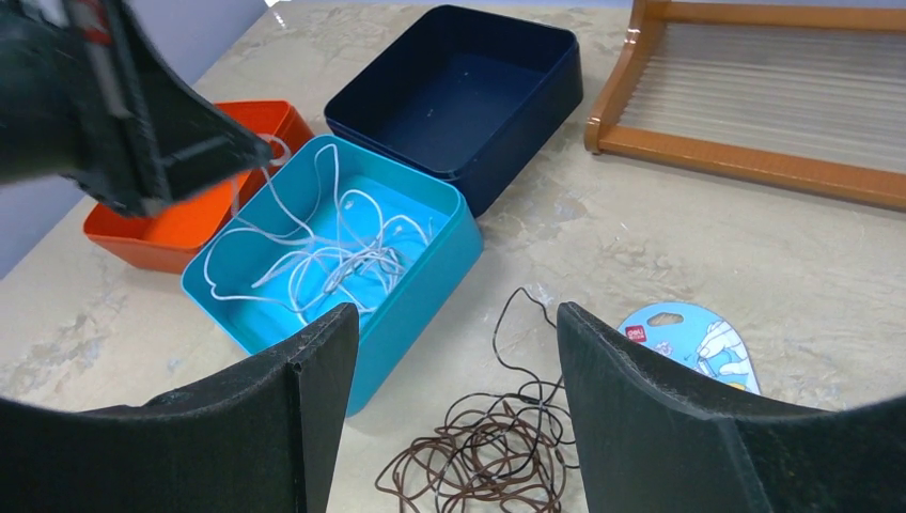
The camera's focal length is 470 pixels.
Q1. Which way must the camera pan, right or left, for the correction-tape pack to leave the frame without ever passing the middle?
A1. left

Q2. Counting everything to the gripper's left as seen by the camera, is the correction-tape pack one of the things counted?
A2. no

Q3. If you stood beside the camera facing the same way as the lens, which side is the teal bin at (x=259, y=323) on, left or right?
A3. left

